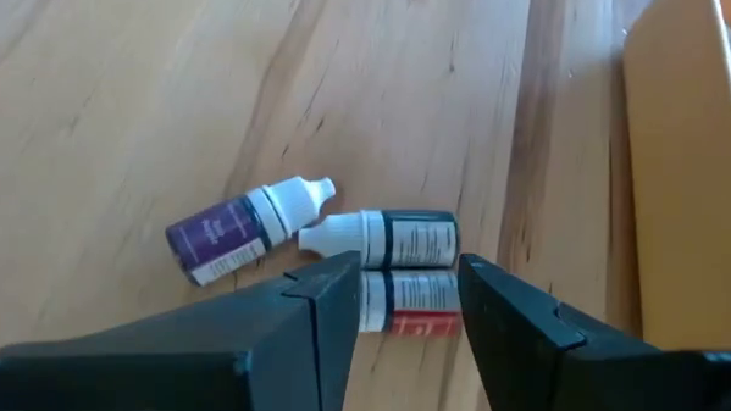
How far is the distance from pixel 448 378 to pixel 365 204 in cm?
6.3

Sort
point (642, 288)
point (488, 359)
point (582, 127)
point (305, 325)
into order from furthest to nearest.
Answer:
1. point (582, 127)
2. point (642, 288)
3. point (488, 359)
4. point (305, 325)

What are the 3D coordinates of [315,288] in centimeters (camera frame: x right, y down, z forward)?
(-0.9, 1.6, 7.5)

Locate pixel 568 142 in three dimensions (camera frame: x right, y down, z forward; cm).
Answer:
(8.5, -2.7, 16.3)

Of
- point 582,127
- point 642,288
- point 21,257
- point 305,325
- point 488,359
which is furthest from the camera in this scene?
point 582,127

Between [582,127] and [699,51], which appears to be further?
[582,127]

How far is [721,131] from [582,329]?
99mm

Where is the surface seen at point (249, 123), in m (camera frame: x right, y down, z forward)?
(-0.041, -0.029, 0.140)

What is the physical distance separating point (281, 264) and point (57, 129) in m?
0.08

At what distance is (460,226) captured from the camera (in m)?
0.14

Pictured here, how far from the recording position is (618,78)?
0.18 metres

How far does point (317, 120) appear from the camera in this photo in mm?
146

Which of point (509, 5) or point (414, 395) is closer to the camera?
point (414, 395)

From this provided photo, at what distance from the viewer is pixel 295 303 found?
0.06m

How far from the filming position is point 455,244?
0.12 m

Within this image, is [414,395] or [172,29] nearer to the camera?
[414,395]

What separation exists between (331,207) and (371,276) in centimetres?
3.0

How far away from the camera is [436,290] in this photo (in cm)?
11.6

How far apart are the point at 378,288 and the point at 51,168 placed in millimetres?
107

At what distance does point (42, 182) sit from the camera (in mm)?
122

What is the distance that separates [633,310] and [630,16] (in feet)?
0.49

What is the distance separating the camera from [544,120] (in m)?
0.17

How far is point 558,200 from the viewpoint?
153 mm
